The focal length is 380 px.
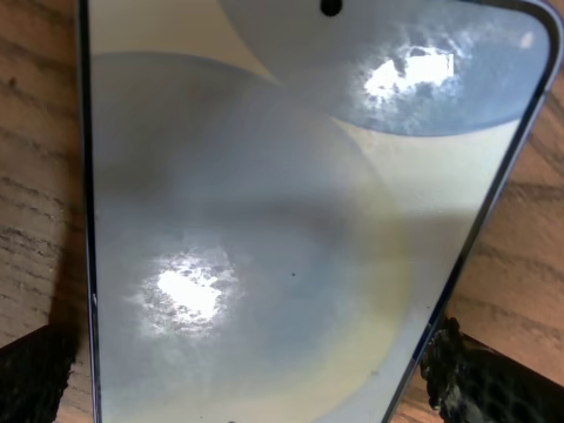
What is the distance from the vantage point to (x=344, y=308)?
9.2cm

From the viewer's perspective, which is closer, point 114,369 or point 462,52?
point 462,52

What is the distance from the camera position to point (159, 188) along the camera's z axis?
7.5cm

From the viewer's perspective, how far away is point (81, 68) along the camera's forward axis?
0.214 ft

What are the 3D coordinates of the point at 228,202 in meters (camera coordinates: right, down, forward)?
(-0.011, -0.002, 0.078)

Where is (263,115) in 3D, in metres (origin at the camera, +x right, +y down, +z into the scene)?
(-0.003, -0.018, 0.071)

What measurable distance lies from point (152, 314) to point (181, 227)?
0.99 inches

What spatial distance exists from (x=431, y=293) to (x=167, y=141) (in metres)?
0.069

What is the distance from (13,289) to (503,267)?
11.4 cm

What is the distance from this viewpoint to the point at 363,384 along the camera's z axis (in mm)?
105

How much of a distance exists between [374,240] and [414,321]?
27mm

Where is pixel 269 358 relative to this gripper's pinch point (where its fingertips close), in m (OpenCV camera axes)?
(0.005, 0.004, 0.003)

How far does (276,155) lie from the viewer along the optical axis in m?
0.075

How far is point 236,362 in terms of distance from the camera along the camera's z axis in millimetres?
98

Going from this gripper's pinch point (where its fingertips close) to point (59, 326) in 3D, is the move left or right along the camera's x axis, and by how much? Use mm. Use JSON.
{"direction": "left", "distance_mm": 47}

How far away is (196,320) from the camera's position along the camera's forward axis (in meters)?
0.091

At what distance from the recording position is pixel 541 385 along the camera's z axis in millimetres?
69

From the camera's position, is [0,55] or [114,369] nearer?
[0,55]

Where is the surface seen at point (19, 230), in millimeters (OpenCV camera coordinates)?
(-57, 4, 78)

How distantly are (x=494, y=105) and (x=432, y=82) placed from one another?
0.013 meters

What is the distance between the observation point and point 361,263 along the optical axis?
0.087m

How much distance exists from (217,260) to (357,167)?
0.036 m

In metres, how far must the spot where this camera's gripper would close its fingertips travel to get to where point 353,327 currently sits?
0.026

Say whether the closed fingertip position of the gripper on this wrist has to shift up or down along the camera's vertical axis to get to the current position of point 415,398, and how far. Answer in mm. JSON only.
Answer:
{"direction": "down", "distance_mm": 19}

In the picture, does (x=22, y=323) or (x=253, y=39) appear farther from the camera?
(x=22, y=323)
